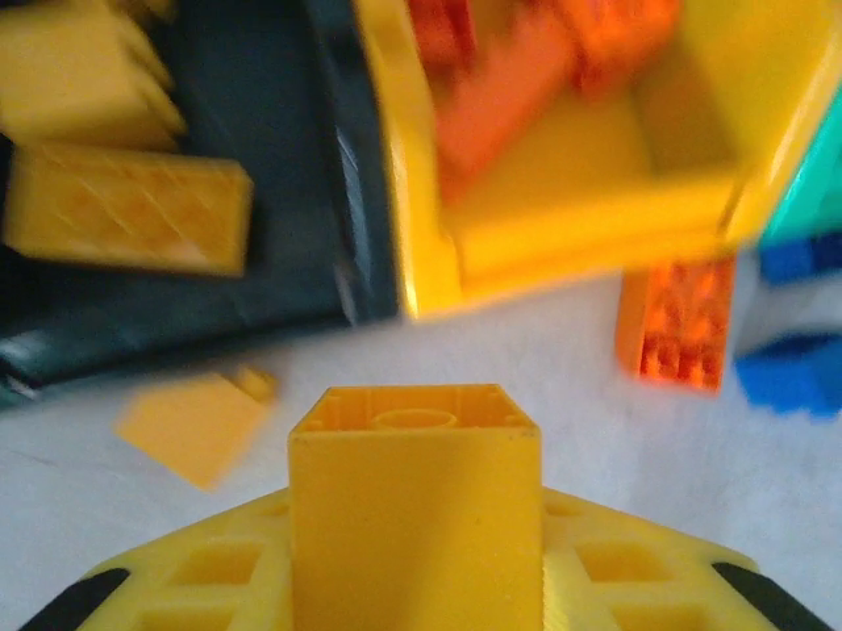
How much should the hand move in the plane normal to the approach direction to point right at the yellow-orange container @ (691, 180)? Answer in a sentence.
Move the gripper 8.2 cm right and 4.2 cm up.
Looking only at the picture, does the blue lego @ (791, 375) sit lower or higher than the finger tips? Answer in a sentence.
In the picture, the blue lego @ (791, 375) appears higher than the finger tips.
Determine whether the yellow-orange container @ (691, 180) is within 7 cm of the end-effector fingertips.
No.
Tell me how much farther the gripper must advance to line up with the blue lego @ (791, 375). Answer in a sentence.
The blue lego @ (791, 375) is 7.9 cm ahead.
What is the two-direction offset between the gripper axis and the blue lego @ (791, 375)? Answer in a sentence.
The in-plane displacement from the gripper axis to the blue lego @ (791, 375) amounts to 12.8 cm right and 2.1 cm down.
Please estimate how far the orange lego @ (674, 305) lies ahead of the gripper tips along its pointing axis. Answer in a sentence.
That'd be 9.1 cm.
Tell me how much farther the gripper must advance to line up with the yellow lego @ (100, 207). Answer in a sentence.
I'd say 8.5 cm.
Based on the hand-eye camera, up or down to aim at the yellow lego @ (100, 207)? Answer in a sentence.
Nudge it up.
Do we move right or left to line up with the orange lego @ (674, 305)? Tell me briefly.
Right for the orange lego @ (674, 305).
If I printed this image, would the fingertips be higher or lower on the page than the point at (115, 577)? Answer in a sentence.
The fingertips are higher in the image.
